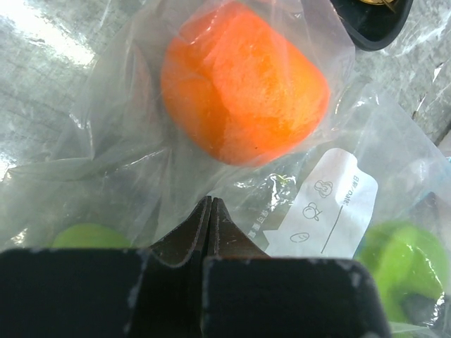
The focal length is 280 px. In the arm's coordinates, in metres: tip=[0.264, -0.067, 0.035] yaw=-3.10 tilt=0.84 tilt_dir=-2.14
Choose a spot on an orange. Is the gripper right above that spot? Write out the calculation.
Orange: at (244, 94)
Spot straight below the gripper: (192, 191)
Error right in the picture ~ -0.001 m
Error up in the picture ~ 0.056 m
Picture right, in the arm's axes = (cos(yaw), sin(yaw)) = (cos(-3.10), sin(-3.10)) = (-0.999, -0.042)
Picture up, in the arm's axes = (-sin(yaw), cos(yaw)) = (0.042, -0.999)
Move = error right * picture right + error up * picture up = -0.001 * (-0.999, -0.042) + 0.056 * (0.042, -0.999) = (0.003, -0.056) m
Target = tip + move = (0.264, -0.067) + (0.003, -0.056) = (0.267, -0.123) m
Length of the move = sqrt(0.003**2 + (-0.056)**2) = 0.056 m
Lined up (within 0.02 m)? 0.056 >= 0.02, so no
